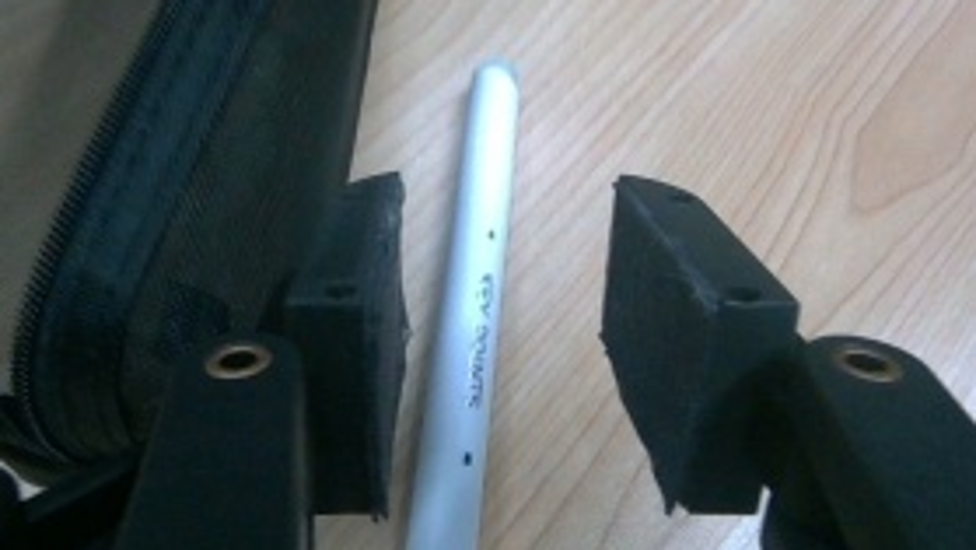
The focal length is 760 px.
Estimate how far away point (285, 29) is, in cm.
12.1
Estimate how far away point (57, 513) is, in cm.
6.1
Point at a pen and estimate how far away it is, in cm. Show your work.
Pixel: (470, 324)
Endpoints: (434, 348), (494, 354)
Size in the image = √((494 - 434)² + (354 - 348)²) = 60 px
True size ≈ 1.2 cm
Distance from the camera = focal length · true size / size in the image = 760 · 1.2 / 60 = 15.2 cm
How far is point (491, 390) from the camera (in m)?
0.151
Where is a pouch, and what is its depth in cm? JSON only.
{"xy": [117, 127], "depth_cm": 10.4}
